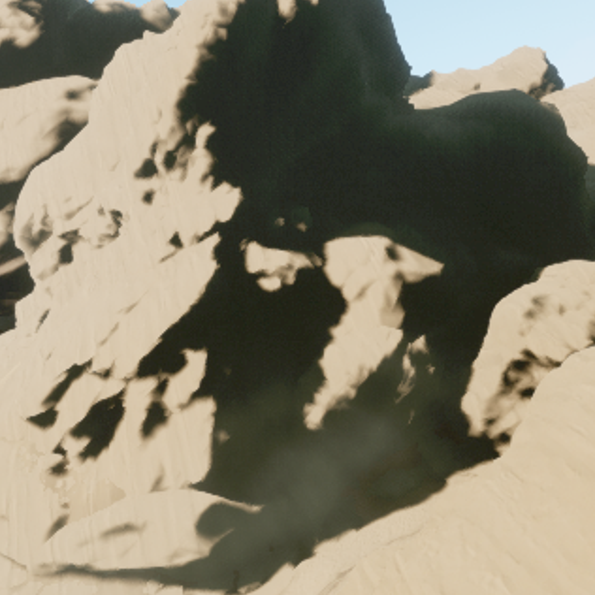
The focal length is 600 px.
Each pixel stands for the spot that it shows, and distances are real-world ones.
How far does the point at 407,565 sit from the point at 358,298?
76.7 ft

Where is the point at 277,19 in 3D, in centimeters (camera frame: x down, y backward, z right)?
(-2364, -4795, -174)

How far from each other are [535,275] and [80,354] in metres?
38.1

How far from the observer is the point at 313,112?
5469cm

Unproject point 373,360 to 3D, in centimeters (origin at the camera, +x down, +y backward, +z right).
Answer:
(419, -4507, 563)

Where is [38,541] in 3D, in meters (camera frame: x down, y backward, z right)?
(15.72, -45.54, -17.23)

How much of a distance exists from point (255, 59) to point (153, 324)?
79.1 feet

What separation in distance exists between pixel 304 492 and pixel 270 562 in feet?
15.7

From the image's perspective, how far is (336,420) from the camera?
45.5 m

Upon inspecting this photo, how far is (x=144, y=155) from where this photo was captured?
173ft

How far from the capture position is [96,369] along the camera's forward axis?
47.2 metres

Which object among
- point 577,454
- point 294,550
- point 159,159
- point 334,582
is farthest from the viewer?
point 159,159

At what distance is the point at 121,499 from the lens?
148 feet

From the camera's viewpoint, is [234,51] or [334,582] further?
[234,51]

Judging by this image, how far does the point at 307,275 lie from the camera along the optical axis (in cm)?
4885

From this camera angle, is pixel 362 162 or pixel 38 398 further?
pixel 362 162

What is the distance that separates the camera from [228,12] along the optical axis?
47284 millimetres

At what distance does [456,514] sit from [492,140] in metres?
44.2

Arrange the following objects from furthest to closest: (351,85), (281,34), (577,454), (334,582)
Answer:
1. (351,85)
2. (281,34)
3. (334,582)
4. (577,454)

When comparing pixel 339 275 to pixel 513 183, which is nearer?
pixel 339 275

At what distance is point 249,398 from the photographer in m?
45.2

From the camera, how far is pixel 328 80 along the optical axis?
53.9 m

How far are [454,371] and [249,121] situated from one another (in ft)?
88.5
